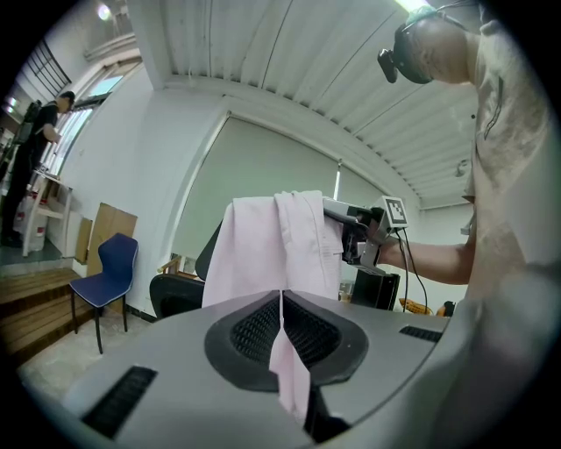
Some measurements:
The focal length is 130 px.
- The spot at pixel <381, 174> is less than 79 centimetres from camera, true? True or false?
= False
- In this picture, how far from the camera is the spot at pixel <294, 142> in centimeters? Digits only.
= 165
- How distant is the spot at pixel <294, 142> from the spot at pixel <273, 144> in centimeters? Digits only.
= 31
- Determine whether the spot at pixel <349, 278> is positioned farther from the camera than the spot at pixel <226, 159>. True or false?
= True
